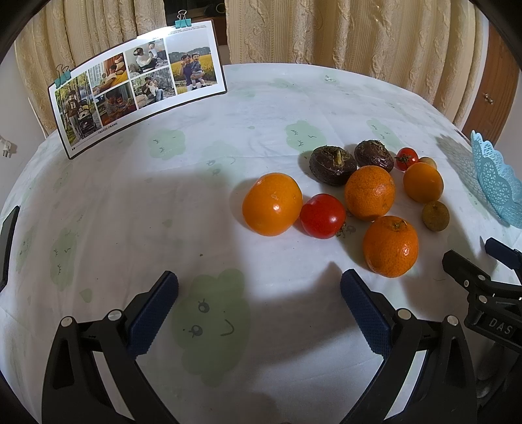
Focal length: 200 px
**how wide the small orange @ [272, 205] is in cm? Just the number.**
3.1

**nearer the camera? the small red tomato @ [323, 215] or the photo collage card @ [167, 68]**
small red tomato

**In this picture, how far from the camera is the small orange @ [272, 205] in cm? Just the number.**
10.5

